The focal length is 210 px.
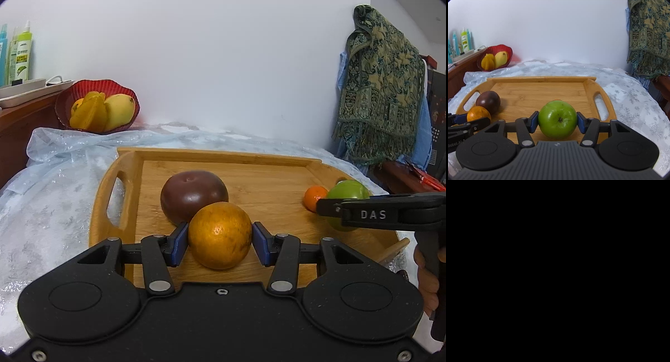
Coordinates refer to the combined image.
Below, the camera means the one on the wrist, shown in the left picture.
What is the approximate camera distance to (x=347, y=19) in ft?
1.750

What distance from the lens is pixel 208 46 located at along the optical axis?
0.538 m

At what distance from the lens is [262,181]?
0.313 metres

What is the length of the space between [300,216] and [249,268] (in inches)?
4.41

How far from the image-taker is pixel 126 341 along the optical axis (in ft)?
0.114

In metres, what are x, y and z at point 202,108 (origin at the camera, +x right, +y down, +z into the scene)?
(-0.062, -0.210, 0.631)

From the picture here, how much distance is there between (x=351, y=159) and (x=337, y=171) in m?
0.379

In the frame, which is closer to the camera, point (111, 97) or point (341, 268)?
point (341, 268)

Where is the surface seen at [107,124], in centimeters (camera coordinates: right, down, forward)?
(-24.6, -11.0, 38.8)

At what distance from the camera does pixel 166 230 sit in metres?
0.193

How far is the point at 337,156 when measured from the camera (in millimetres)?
768

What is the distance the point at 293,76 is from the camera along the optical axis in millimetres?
631

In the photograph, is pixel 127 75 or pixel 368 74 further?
pixel 368 74

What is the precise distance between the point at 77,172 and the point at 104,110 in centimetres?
17.3

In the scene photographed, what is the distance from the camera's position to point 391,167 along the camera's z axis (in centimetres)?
58.8

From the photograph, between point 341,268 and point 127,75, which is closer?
point 341,268

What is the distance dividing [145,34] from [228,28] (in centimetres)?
25.0
